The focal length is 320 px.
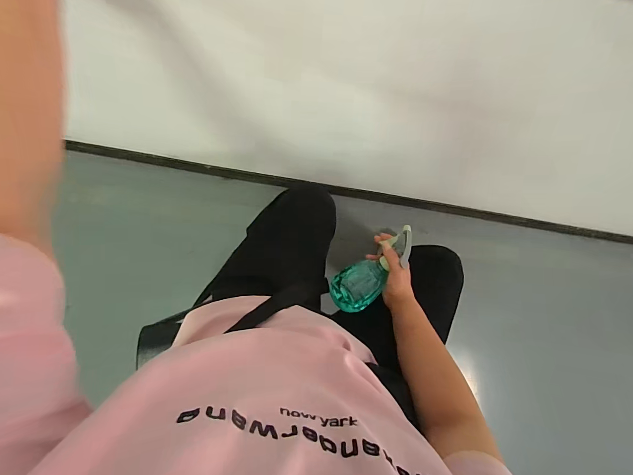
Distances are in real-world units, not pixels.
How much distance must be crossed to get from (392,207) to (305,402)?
976 millimetres

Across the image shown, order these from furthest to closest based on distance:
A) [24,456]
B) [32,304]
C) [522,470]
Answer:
[522,470] > [32,304] > [24,456]

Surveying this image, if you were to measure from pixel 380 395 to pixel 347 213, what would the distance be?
0.899 metres

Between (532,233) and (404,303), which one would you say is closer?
(404,303)

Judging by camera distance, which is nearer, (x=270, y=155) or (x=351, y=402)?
(x=351, y=402)

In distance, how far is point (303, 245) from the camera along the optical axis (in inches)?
25.68

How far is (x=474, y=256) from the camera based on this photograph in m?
1.382

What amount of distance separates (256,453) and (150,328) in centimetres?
54.2

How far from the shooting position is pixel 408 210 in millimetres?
1182

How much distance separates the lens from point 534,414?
1.314 m

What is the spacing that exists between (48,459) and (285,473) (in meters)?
0.138

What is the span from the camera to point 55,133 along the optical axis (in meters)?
0.296

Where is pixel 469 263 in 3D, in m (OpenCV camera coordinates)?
(0.680, 0.114, 1.405)

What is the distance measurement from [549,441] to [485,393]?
0.267m

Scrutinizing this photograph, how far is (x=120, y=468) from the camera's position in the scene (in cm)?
17.4

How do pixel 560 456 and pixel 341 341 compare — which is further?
pixel 560 456

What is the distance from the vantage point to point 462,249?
1406mm

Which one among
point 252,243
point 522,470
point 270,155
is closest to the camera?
point 252,243

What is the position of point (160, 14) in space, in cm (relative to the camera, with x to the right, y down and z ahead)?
(-26.1, -37.3, 54.4)

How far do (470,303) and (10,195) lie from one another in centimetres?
156.1

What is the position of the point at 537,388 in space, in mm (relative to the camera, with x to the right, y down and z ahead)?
(926, 633, 1318)

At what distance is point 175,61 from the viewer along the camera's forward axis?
0.624 m

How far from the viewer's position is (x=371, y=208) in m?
1.192
